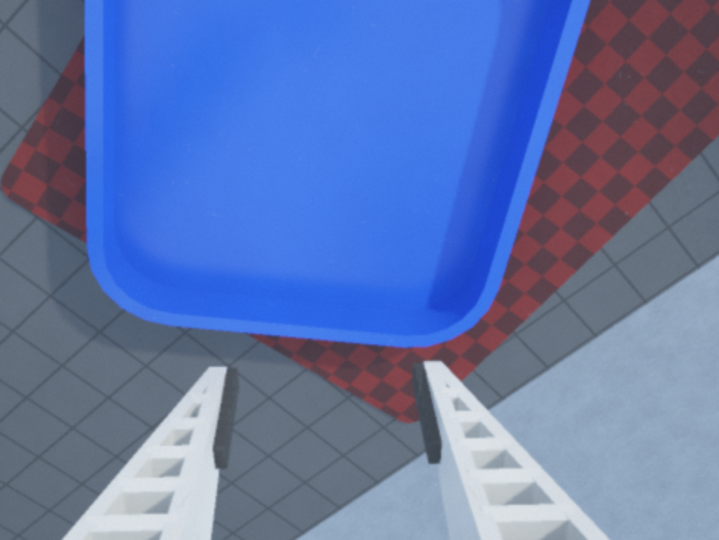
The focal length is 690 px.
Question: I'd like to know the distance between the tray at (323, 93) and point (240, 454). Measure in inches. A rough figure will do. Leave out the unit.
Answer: 9

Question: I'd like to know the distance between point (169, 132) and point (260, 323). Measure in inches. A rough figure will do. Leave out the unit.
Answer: 4

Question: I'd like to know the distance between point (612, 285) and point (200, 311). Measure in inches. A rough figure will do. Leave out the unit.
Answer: 9

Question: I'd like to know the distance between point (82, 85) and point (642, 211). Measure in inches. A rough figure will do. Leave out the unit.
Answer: 11

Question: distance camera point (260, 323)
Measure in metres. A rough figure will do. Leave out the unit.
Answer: 0.34

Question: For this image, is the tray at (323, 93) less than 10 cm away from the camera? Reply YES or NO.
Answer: NO

